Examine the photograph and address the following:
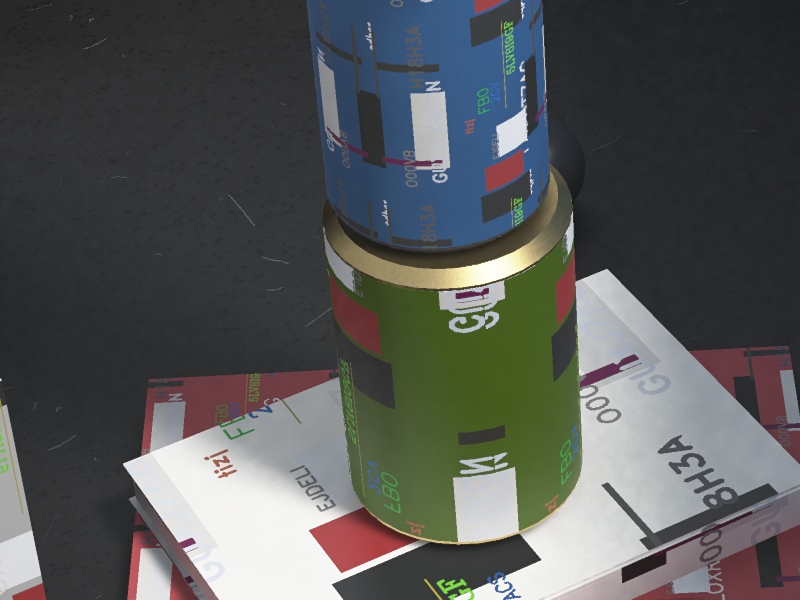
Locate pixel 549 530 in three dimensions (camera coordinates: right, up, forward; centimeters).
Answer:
(4.6, -7.2, 93.3)

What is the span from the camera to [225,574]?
928mm

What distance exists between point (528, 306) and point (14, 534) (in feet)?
0.596

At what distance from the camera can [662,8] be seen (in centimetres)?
119.6

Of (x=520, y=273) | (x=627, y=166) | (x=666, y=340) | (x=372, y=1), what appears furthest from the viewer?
(x=627, y=166)

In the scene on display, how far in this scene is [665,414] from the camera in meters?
0.971

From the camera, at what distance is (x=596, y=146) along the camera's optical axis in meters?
1.128

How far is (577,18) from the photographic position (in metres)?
1.194

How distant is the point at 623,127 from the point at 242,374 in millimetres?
199

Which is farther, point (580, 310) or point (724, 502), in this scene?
point (580, 310)

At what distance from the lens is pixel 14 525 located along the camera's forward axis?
30.21 inches

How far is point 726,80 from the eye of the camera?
1.155 meters

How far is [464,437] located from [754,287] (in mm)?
198

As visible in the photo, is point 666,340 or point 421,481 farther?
point 666,340

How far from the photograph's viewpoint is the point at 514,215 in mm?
864

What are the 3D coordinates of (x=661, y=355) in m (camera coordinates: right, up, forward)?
(0.086, -0.018, 0.993)

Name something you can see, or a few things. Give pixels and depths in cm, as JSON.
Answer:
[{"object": "can", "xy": [460, 376], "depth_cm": 88.2}]

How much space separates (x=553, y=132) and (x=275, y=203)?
4.39 inches
